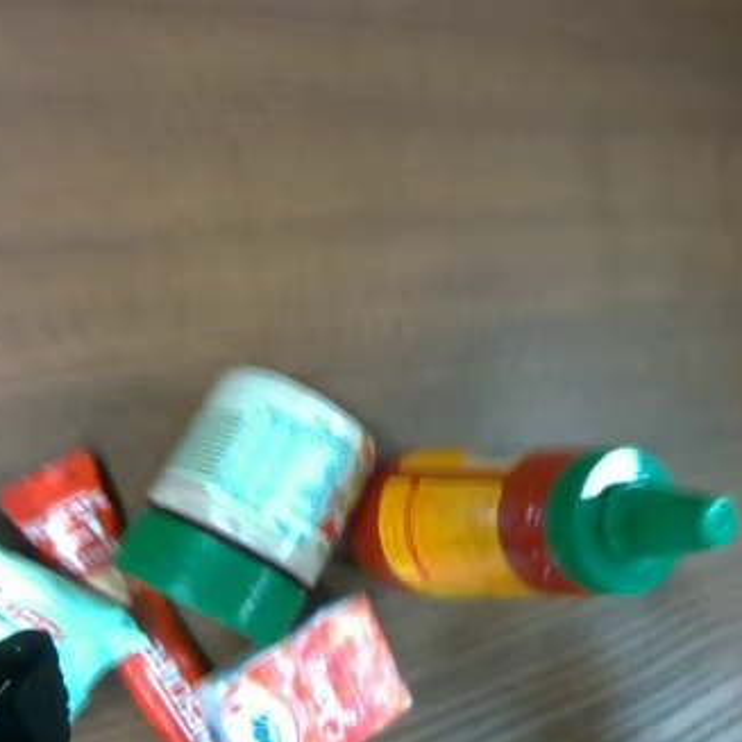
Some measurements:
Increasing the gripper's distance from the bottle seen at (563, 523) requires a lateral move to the left.
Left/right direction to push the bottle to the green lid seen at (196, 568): left.
